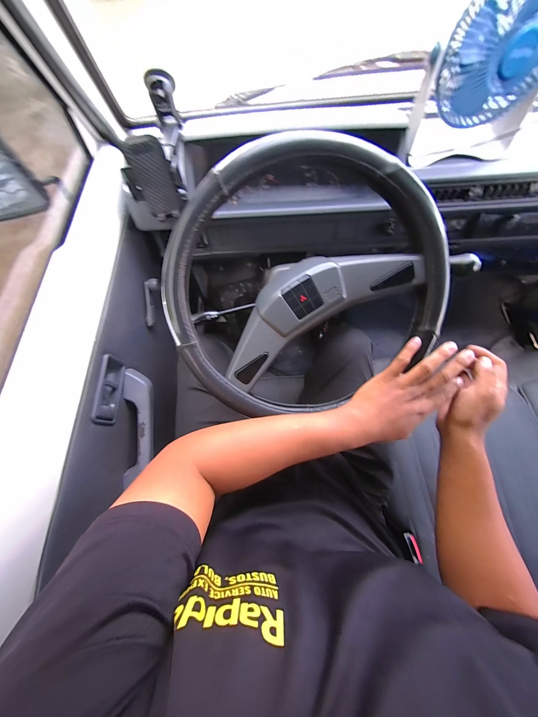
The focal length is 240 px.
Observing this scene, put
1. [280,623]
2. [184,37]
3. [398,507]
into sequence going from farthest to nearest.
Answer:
[184,37]
[398,507]
[280,623]

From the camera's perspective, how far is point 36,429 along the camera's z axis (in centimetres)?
30.4

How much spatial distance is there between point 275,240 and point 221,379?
0.381m

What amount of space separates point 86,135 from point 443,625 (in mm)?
788

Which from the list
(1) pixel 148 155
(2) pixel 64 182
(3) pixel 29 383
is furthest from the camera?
(2) pixel 64 182

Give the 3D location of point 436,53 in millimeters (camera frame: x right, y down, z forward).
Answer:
(242, -441, 348)

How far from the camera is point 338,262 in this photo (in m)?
0.362

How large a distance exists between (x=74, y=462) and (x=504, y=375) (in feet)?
2.089

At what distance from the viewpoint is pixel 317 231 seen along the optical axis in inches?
21.39

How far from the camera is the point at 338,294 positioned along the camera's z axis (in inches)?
14.19

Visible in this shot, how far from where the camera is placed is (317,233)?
1.794 ft

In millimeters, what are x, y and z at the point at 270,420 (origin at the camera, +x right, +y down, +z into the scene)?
(2, 80, 312)

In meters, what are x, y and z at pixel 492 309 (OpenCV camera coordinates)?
(0.955, -0.208, 1.028)

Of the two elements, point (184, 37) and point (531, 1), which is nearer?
point (531, 1)

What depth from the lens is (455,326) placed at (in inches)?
41.85

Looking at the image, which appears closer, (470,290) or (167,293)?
(167,293)

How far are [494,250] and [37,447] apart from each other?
1.188 m

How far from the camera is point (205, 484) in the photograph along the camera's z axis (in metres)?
0.263

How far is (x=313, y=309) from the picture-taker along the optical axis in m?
0.366

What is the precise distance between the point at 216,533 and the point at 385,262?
403 mm

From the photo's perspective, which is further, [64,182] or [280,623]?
[64,182]

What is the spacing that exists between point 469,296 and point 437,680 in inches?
48.89

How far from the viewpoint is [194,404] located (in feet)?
1.685
